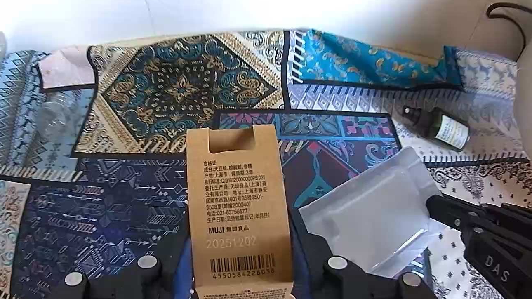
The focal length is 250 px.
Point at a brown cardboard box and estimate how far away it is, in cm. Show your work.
Position in the image: (240, 215)
Endpoints: (190, 229), (288, 223)
Size in pixels = sqrt((288 - 190)^2 + (229 - 223)^2) = 98 px
True size ≈ 3.8 cm
Distance from the camera = focal length * true size / size in pixels = 250 * 3.8 / 98 = 9.7 cm
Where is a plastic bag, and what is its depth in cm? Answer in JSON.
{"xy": [370, 210], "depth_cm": 13.5}
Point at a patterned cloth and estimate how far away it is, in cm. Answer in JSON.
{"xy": [110, 215], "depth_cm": 20.0}
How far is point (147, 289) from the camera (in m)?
0.066
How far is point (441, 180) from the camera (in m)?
0.213
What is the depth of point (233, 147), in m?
0.106
